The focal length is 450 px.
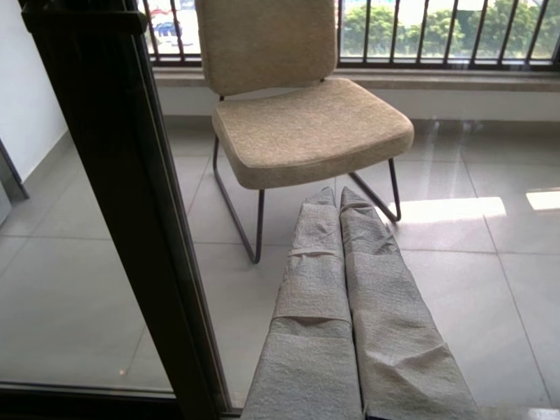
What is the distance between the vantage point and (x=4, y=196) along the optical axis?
177.2cm

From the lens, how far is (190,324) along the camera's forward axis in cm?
84.0

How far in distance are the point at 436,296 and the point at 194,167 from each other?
3.805 feet

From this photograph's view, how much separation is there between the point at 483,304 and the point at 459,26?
50.35 inches

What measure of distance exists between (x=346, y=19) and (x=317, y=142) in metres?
0.924

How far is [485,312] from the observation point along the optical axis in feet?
4.455

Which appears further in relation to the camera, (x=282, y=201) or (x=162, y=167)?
(x=282, y=201)

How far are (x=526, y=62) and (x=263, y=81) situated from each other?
4.034 feet

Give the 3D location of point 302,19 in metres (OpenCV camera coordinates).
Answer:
(0.085, -0.676, 1.662)

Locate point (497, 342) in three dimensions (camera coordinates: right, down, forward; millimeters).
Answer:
(637, 386, 1278)

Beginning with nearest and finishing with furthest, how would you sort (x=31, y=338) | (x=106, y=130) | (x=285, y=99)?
(x=106, y=130)
(x=31, y=338)
(x=285, y=99)

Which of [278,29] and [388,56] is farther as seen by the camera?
[388,56]

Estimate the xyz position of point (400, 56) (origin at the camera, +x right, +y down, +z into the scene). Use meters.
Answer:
(0.561, -0.701, 2.109)

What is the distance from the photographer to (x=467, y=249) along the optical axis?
156.1 centimetres

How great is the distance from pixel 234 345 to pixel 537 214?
1213mm

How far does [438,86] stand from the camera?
2033 mm

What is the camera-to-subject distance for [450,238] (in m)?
1.607

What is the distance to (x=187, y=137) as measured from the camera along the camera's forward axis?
2.206m

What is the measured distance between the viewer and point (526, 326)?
1.311 meters

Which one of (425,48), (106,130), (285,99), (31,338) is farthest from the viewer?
(425,48)

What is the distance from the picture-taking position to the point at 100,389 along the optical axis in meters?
1.134

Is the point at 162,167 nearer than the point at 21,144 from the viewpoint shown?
Yes

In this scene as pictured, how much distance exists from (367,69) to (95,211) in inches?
52.97
